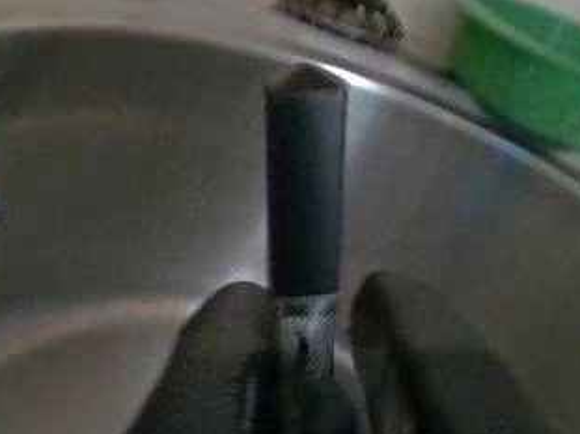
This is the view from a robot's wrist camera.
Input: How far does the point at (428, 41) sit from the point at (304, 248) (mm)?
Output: 364 mm
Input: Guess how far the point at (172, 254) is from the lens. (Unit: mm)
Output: 379 mm
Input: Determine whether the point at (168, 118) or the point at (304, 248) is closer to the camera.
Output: the point at (304, 248)
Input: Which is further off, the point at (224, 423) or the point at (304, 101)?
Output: the point at (304, 101)
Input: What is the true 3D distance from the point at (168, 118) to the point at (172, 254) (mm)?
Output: 71 mm
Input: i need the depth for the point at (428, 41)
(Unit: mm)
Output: 433 mm
